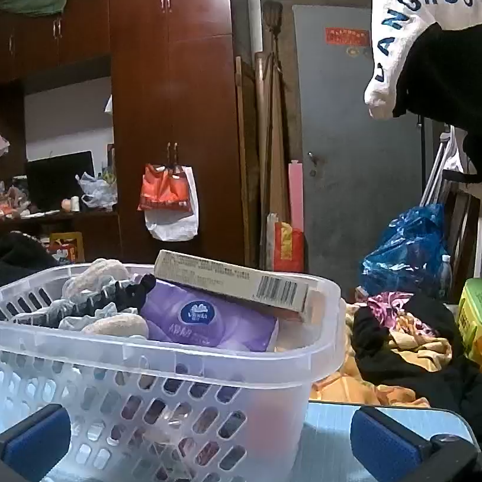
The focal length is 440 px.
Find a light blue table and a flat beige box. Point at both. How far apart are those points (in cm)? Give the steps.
Light blue table: pixel (340, 430), depth ≈ 37.3 cm
Flat beige box: pixel (234, 279), depth ≈ 33.1 cm
Offset across the image ≈ 16.4 cm
Depth offset = 37.3 − 33.1 = 4.2 cm
Straight-line distance = √(offset across the image² + depth offset²) = √(16.4² + 4.2²) = 16.9 cm
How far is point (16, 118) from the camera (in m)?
3.093
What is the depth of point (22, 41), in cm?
246.1
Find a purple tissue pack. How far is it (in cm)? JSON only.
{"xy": [208, 321], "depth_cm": 32.6}
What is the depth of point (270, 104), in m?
2.556
